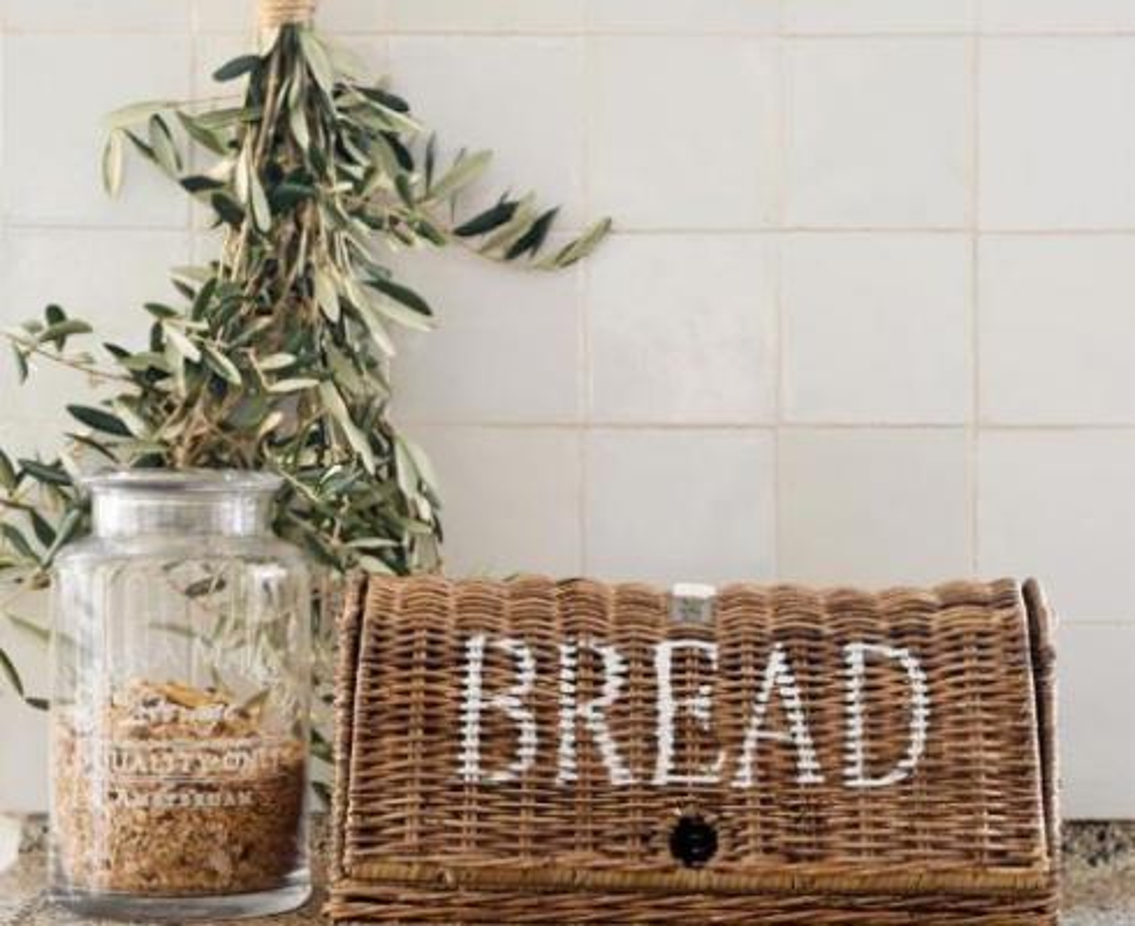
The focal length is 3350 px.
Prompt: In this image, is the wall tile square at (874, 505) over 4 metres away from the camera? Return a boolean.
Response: false

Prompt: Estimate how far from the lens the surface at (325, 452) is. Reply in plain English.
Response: 2.21 metres or so.

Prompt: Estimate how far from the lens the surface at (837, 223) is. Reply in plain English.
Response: I'd say 2.26 metres.

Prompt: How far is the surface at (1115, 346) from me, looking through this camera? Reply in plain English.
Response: I'd say 2.26 metres.

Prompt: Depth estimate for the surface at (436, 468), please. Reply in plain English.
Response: Roughly 2.27 metres from the viewpoint.

